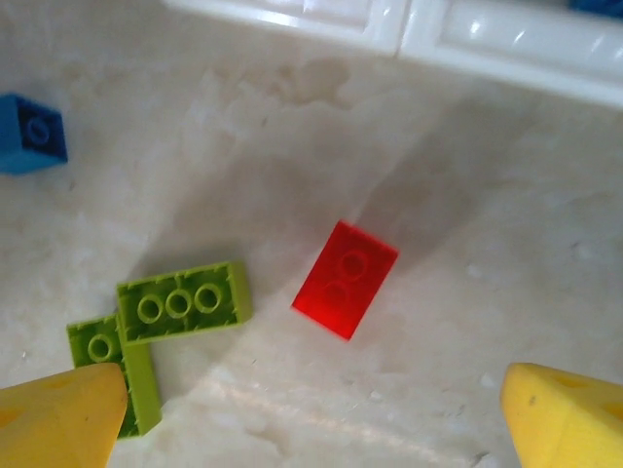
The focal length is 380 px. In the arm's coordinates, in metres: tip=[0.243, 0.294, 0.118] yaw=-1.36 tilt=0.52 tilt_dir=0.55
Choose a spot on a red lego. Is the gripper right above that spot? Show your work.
Red lego: pixel (351, 268)
Spot straight below the gripper: (347, 321)
Gap right in the picture ≈ 0.002 m
Gap up in the picture ≈ 0.025 m
Picture right, in the arm's axes = (cos(yaw), sin(yaw)) = (cos(-1.36), sin(-1.36)) = (0.209, -0.978)
Picture up, in the arm's axes = (-sin(yaw), cos(yaw)) = (0.978, 0.209)
Move = gap right × picture right + gap up × picture up = 0.002 × (0.209, -0.978) + 0.025 × (0.978, 0.209) = (0.025, 0.003) m
New position = tip + move = (0.243, 0.294) + (0.025, 0.003) = (0.268, 0.297) m
Length of the move = √(0.025² + 0.003²) = 0.025 m
Lined up (within 0.02 m)? 0.025 ≥ 0.02, so no
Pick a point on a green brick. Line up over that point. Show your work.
Green brick: pixel (206, 297)
Spot straight below the gripper: (347, 321)
Gap right in the picture ≈ -0.072 m
Gap up in the picture ≈ 0.009 m
Picture right, in the arm's axes = (cos(yaw), sin(yaw)) = (cos(-1.36), sin(-1.36)) = (0.209, -0.978)
Picture up, in the arm's axes = (-sin(yaw), cos(yaw)) = (0.978, 0.209)
Move = gap right × picture right + gap up × picture up = -0.072 × (0.209, -0.978) + 0.009 × (0.978, 0.209) = (-0.006, 0.072) m
New position = tip + move = (0.243, 0.294) + (-0.006, 0.072) = (0.237, 0.366) m
Length of the move = √((-0.006)² + 0.072²) = 0.072 m
Lined up before the move (within 0.02 m)? 0.072 ≥ 0.02, so no
